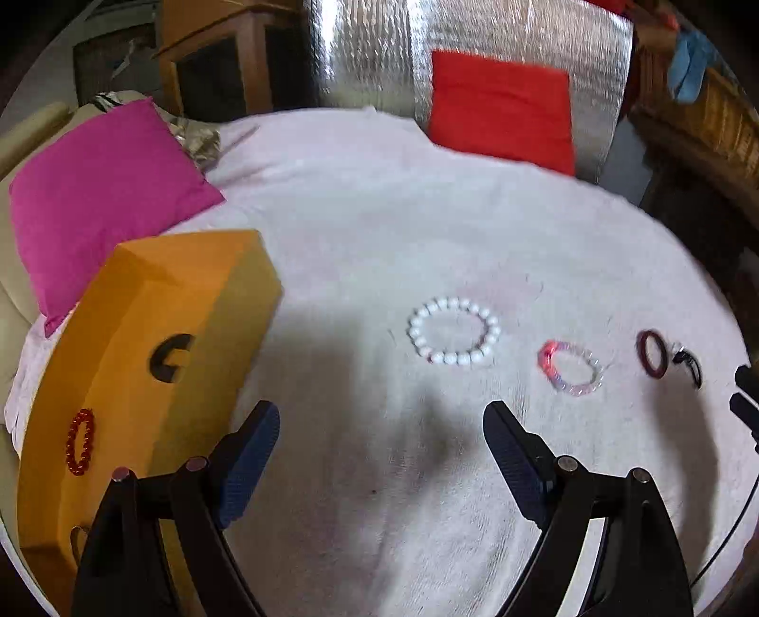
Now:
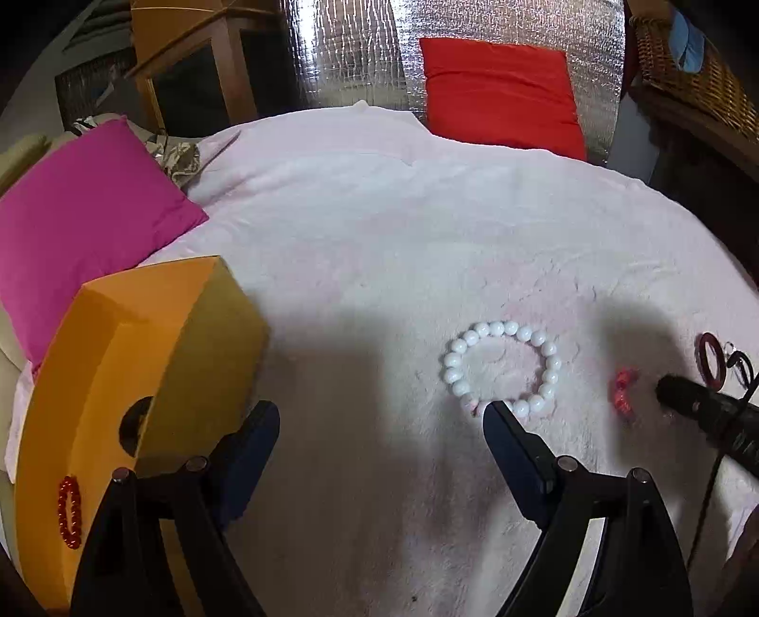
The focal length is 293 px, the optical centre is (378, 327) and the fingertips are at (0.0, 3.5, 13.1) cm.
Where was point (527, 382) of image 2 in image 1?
[472, 342]
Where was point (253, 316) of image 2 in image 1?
[272, 278]
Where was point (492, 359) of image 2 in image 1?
[447, 323]
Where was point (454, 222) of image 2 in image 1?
[435, 221]
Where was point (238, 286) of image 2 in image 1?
[267, 255]
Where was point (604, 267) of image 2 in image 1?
[557, 268]
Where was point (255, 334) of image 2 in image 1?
[272, 292]
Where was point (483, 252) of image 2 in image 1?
[453, 246]
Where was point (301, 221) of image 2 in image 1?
[308, 211]
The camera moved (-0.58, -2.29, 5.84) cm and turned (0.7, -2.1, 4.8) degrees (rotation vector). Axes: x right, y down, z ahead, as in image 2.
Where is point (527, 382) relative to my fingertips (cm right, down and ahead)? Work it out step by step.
In image 1: (472, 342)
Lens distortion: too large to triangulate
Depth by eye ≈ 14.5 cm
Right of the camera ≈ 8.2 cm
Down from the camera ≈ 3.1 cm
From the fingertips = (right, down, depth) - fingertips = (8.2, 3.1, 14.5) - (0.0, 3.5, 13.1) = (8.2, -0.4, 1.4) cm
Is that point where the fingertips would close? no
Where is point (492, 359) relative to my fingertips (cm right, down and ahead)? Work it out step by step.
In image 1: (447, 323)
Lens distortion: small
Corrected for the turn = (447, 323) rotated by (-0.7, 2.1, -4.8) degrees = (458, 320)
Shift in y = 320 - 359 = -39 px
Pixels from centre = 320 - 327 = -7 px
Depth = (focal length * move down - pixels from centre * move ahead) / shift = (293 * (-2.29) - (-7) * 5.84) / (-39) = (-670.97 - (-40.88)) / (-39) = -630.09 / (-39) = 16.2 cm
Right of the camera ≈ 6.7 cm
Down from the camera ≈ 1.9 cm
From the fingertips = (right, down, depth) - fingertips = (6.7, 1.9, 16.2) - (0.0, 3.5, 13.1) = (6.7, -1.6, 3.1) cm
Is that point where the fingertips would close? no
